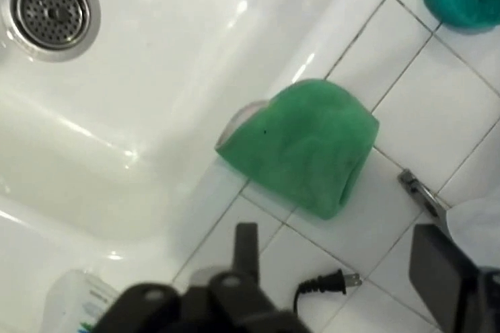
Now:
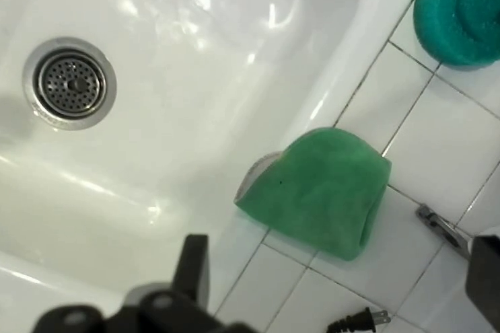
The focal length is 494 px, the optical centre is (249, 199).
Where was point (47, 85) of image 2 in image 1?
[26, 10]
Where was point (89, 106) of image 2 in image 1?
[69, 38]
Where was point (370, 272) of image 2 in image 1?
[346, 234]
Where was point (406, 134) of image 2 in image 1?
[398, 95]
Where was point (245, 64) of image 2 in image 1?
[238, 10]
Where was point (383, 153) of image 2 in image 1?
[373, 112]
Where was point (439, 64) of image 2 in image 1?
[439, 24]
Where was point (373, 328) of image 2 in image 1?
[343, 290]
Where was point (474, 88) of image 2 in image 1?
[471, 53]
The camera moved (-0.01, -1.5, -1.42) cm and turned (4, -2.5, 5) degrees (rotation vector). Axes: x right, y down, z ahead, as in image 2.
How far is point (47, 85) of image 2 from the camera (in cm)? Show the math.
Match in image 1: (26, 10)
Lens distortion: small
Corrected for the turn = (26, 10) rotated by (-4, 2.5, -5) degrees = (43, 70)
Parallax in y = 70 - 85 = -15 px
Pixels from centre = 70 - 199 = -129 px
Depth = (focal length · move down - pixels from centre · move ahead) / parallax = (494 · (-1.5) - (-129) · (-1.42)) / (-15) = (-741 - 183.18) / (-15) = -924.18 / (-15) = 61.6 cm
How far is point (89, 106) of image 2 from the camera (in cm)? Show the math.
Match in image 1: (69, 38)
Lens distortion: small
Corrected for the turn = (69, 38) rotated by (-4, 2.5, -5) degrees = (85, 92)
Parallax in y = 92 - 106 = -14 px
Pixels from centre = 92 - 199 = -107 px
Depth = (focal length · move down - pixels from centre · move ahead) / parallax = (494 · (-1.5) - (-107) · (-1.42)) / (-14) = (-741 - 151.94) / (-14) = -892.94 / (-14) = 63.8 cm
